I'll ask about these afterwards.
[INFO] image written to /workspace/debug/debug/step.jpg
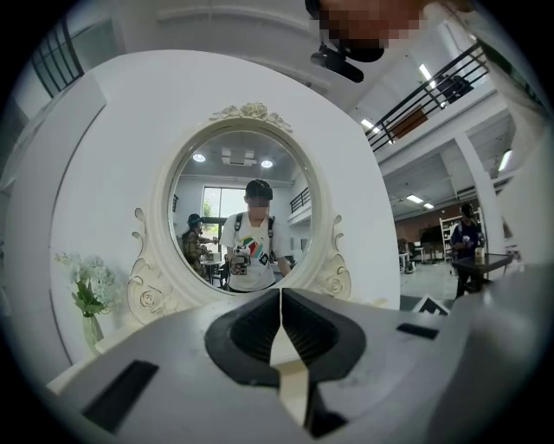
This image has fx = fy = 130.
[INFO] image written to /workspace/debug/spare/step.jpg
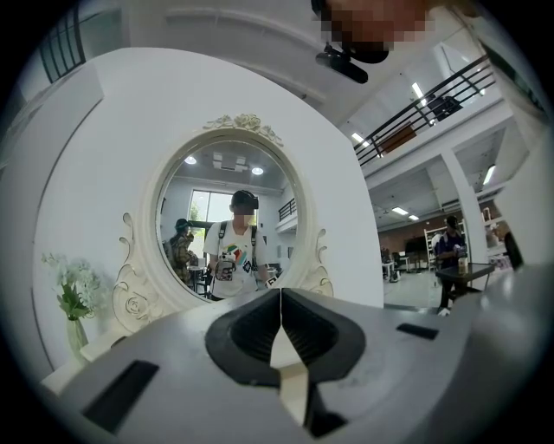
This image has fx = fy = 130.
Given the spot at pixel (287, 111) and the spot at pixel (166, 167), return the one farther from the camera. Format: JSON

{"estimate": "spot at pixel (287, 111)"}

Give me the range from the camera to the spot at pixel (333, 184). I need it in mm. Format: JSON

{"estimate_mm": 605}

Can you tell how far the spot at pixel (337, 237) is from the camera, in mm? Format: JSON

{"estimate_mm": 510}

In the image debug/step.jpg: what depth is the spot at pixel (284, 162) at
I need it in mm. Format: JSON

{"estimate_mm": 451}

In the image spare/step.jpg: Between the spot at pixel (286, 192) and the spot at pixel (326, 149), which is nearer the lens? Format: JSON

{"estimate": "spot at pixel (286, 192)"}

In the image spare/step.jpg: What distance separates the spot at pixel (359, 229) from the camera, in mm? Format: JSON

{"estimate_mm": 634}

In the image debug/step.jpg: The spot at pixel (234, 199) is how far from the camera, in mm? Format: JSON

{"estimate_mm": 370}

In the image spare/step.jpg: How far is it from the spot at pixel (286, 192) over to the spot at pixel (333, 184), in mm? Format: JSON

{"estimate_mm": 285}

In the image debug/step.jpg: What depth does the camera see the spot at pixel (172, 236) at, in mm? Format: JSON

{"estimate_mm": 281}

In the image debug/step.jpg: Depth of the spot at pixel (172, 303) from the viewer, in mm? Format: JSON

{"estimate_mm": 228}

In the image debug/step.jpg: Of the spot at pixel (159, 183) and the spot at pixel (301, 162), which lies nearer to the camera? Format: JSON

{"estimate": "spot at pixel (159, 183)"}

